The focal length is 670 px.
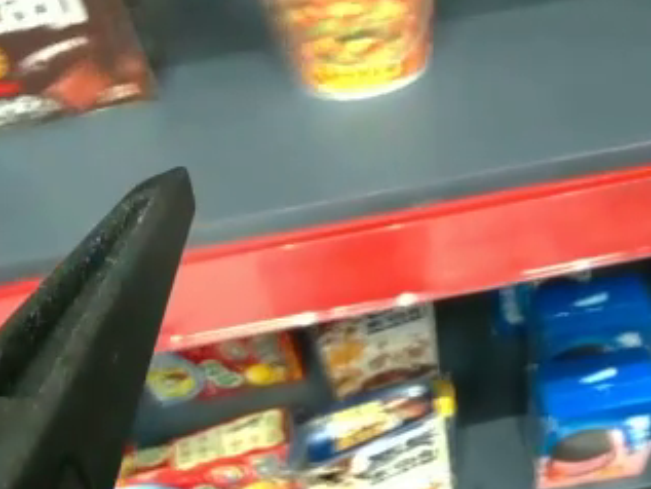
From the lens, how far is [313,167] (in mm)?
285

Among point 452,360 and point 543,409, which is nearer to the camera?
point 543,409

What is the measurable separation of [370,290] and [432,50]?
0.428 feet

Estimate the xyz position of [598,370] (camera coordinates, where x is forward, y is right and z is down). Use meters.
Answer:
(0.499, 0.211, 0.098)

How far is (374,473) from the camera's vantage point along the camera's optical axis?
1.638 feet

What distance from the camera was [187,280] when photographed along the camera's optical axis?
0.907 feet

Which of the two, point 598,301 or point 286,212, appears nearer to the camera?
point 286,212

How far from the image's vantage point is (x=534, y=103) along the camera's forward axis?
0.289 meters

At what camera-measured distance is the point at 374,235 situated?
267 mm

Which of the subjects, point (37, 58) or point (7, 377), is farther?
point (37, 58)

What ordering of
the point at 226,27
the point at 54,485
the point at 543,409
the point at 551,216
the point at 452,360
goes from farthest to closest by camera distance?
the point at 452,360 > the point at 543,409 > the point at 226,27 > the point at 551,216 > the point at 54,485

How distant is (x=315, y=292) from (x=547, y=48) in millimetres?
165

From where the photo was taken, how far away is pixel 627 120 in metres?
0.271

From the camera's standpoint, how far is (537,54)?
1.026 ft

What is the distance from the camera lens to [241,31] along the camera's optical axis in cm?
36.5

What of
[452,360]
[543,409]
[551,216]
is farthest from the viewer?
[452,360]

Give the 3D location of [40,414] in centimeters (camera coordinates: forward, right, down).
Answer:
(8.1, -3.2, 1.9)

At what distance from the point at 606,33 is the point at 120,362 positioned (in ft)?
0.979

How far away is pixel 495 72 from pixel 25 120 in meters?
0.227

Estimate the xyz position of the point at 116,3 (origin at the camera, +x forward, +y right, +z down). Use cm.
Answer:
(30.0, -9.0, -10.5)

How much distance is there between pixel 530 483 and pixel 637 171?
405 mm

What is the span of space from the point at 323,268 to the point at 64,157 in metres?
0.134

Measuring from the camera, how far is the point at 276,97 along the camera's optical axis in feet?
1.055
